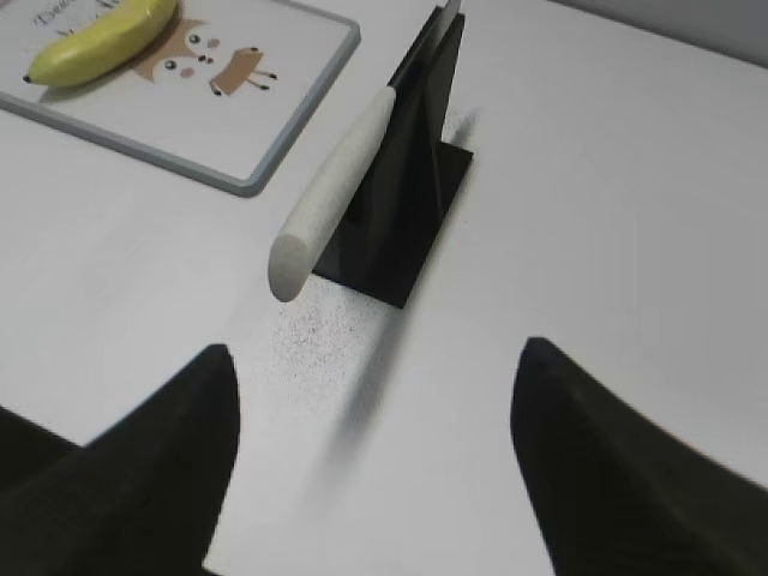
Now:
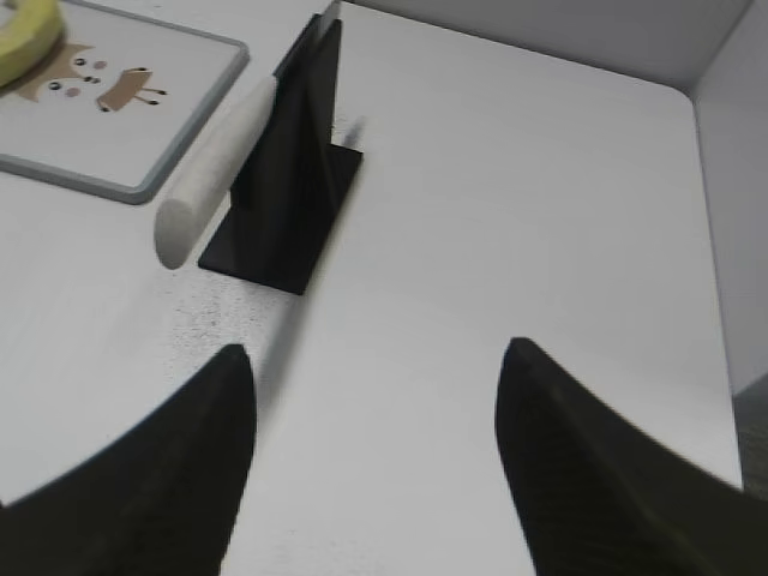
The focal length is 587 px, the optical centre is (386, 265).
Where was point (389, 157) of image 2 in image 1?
[502, 157]
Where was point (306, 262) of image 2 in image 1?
[408, 271]
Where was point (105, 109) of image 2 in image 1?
[217, 93]
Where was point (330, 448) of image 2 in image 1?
[422, 476]
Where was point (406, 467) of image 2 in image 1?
[499, 507]
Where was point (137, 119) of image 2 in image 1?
[248, 105]
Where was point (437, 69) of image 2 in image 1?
[561, 54]
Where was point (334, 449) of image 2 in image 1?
[426, 478]
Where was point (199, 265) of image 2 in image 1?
hidden
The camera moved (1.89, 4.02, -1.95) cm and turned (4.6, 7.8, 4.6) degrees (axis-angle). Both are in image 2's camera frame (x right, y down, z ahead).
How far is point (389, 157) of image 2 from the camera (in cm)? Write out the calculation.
Match in image 1: (502, 157)
Lens distortion: small
Corrected for the turn = (502, 157) rotated by (-4.6, -7.8, -4.6) degrees = (413, 201)
Parallax in y = 201 - 157 = 44 px
Pixels from centre = 201 - 265 = -64 px
Depth = (focal length · move down - pixels from centre · move ahead) / parallax = (587 · 4.02 - (-64) · (-1.95)) / 44 = (2359.74 - 124.8) / 44 = 2234.94 / 44 = 50.8 cm
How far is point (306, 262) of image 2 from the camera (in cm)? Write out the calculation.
Match in image 1: (408, 271)
Lens distortion: small
Corrected for the turn = (408, 271) rotated by (-4.6, -7.8, -4.6) degrees = (330, 320)
Parallax in y = 320 - 262 = 58 px
Pixels from centre = 320 - 265 = 55 px
Depth = (focal length · move down - pixels from centre · move ahead) / parallax = (587 · 4.02 - 55 · (-1.95)) / 58 = (2359.74 - (-107.25)) / 58 = 2466.99 / 58 = 42.5 cm
